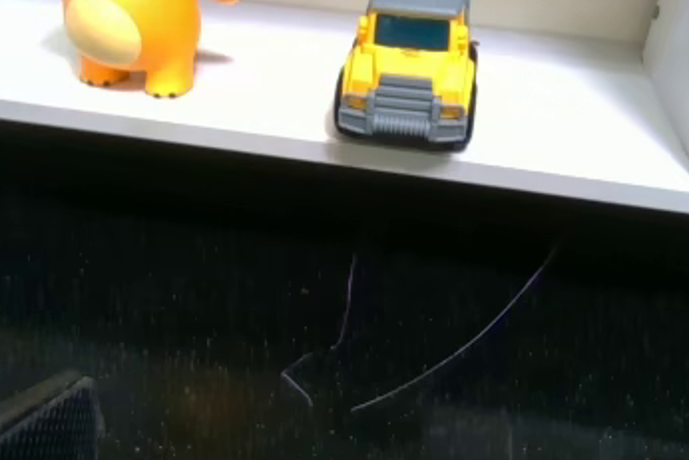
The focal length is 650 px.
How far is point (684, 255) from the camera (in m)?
0.402
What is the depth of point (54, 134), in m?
0.479
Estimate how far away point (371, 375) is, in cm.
30.9
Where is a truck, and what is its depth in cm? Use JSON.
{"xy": [411, 54], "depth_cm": 27.6}
